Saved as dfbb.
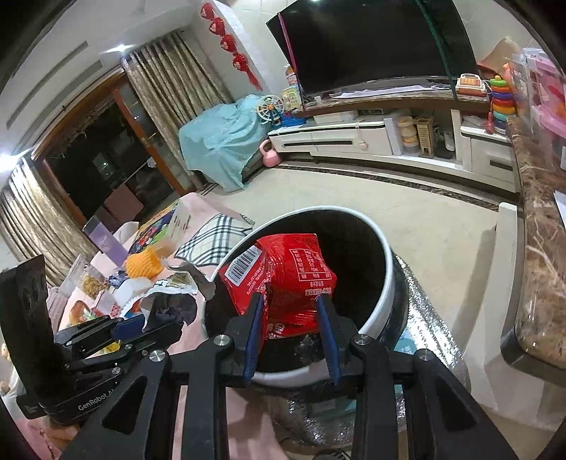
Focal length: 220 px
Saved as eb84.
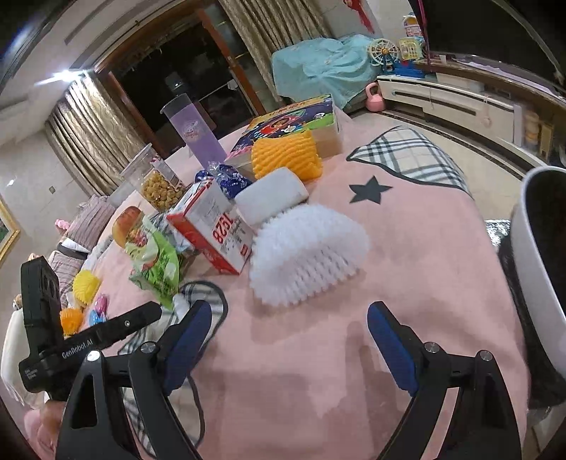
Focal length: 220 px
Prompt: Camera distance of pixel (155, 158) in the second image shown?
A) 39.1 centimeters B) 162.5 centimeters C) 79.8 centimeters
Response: A

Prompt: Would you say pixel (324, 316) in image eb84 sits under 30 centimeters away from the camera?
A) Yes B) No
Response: A

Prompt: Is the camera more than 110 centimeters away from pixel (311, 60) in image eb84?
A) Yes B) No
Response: A

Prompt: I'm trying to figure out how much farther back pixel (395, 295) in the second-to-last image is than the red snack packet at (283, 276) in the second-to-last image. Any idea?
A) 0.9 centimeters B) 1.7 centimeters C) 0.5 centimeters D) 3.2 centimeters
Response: D

